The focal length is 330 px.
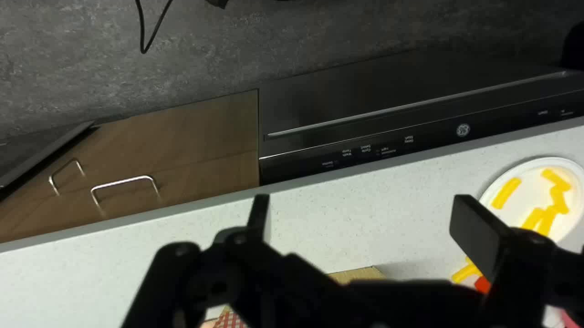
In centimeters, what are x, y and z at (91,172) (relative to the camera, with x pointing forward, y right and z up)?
(74.0, -44.5, -1.7)

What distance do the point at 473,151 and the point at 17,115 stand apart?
4.995 ft

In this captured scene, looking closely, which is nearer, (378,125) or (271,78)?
(378,125)

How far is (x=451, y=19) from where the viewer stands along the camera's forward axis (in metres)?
1.247

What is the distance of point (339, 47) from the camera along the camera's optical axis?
124.4 centimetres

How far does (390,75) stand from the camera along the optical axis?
896mm

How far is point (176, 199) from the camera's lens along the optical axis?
1.723 feet

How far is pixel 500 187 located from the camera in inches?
19.05

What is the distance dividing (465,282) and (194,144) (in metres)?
0.616

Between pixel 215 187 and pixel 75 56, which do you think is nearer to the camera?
pixel 215 187

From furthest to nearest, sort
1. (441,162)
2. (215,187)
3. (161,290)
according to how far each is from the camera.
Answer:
(215,187) > (441,162) > (161,290)

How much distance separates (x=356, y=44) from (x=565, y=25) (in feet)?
2.729

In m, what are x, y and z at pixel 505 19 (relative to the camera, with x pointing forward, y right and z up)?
(1.268, 0.804, 0.552)

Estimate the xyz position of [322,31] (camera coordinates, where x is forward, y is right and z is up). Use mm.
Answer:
(1215, 106, 486)

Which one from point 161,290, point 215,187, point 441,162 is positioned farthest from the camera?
point 215,187

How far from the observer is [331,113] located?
657 mm

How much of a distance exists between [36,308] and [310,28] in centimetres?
109.5

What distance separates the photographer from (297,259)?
0.097 meters

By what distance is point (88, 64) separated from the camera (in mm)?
1199

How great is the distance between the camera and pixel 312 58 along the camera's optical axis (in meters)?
1.252

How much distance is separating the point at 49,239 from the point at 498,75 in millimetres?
843

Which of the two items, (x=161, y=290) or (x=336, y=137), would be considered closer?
(x=161, y=290)

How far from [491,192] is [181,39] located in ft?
3.581
